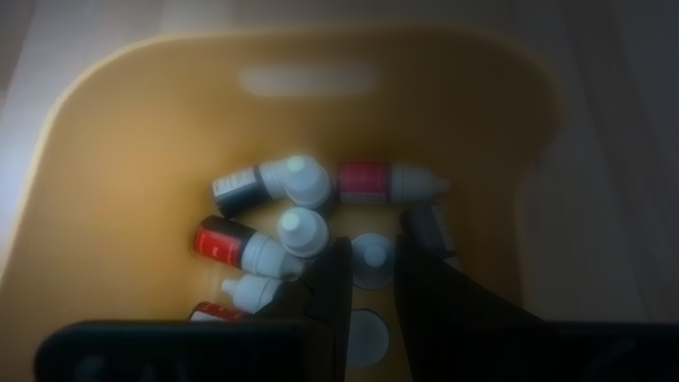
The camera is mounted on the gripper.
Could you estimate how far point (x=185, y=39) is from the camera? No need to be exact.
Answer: It's roughly 0.10 m from the lens.
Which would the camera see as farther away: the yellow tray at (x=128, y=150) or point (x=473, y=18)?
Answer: Point (x=473, y=18) is further.
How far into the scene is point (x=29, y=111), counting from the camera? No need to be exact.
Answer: About 0.21 m from the camera.
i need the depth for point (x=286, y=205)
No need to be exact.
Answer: Approximately 0.16 m.
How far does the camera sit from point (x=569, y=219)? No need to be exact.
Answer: The camera is 0.15 m from point (x=569, y=219).
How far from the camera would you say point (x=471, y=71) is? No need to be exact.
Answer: Point (x=471, y=71) sits about 0.10 m away.
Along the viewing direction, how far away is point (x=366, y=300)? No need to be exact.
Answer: 0.15 m from the camera.
